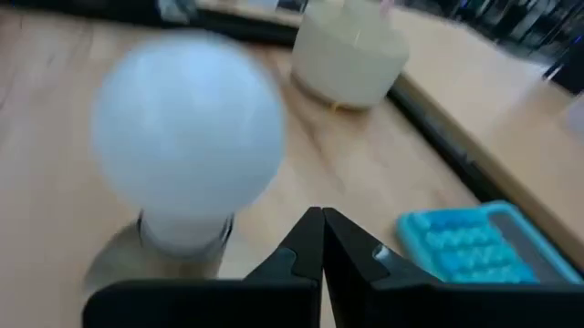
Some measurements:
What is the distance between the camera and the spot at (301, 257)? 66 millimetres
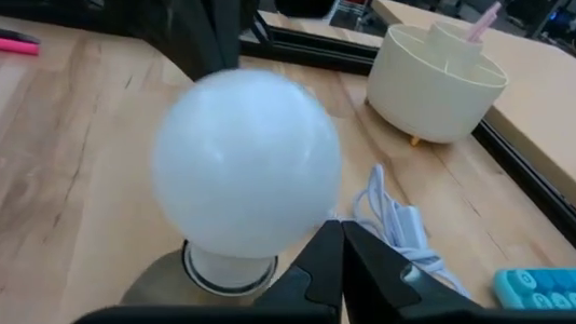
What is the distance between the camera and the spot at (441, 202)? 343 millimetres
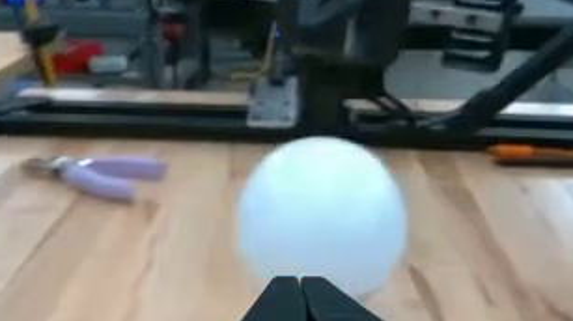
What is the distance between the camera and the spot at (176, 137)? 652 millimetres
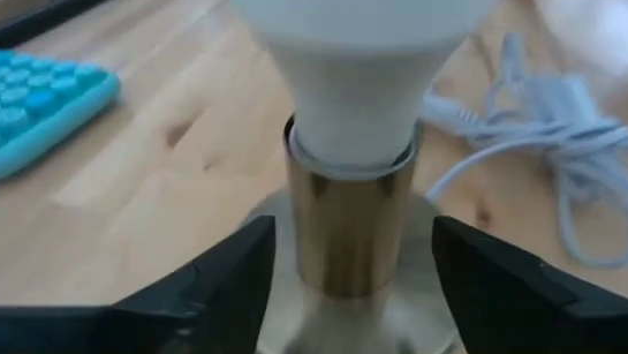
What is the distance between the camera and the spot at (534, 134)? 191 millimetres
